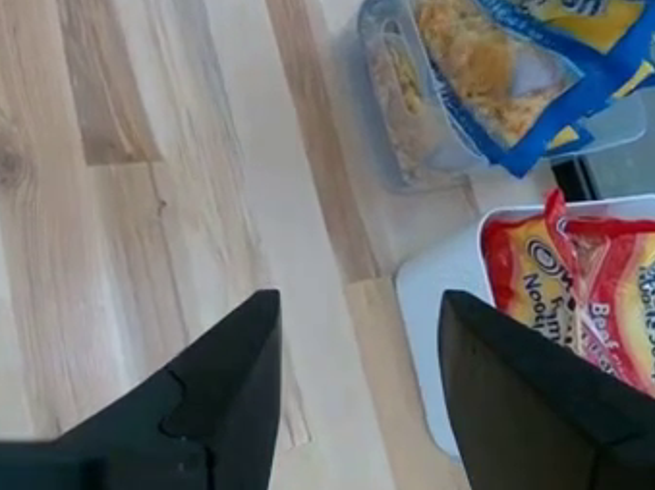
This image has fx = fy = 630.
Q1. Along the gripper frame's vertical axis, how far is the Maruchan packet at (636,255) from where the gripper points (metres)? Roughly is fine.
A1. Down 0.09 m.

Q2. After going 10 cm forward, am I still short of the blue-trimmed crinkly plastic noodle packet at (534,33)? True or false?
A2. True.

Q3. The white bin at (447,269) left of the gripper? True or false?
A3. False.

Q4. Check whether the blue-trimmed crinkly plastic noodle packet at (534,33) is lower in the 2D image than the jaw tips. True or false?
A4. False.

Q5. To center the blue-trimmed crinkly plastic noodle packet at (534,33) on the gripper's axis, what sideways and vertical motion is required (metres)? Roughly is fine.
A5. Right 0.11 m, up 0.03 m.

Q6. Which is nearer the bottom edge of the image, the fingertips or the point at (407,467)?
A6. The point at (407,467).

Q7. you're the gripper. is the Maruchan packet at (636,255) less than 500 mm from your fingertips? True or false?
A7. True.

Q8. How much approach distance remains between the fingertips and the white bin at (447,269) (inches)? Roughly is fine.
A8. About 8 in.

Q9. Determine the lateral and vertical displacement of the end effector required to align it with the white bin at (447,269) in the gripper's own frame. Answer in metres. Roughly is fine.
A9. Right 0.07 m, down 0.09 m.

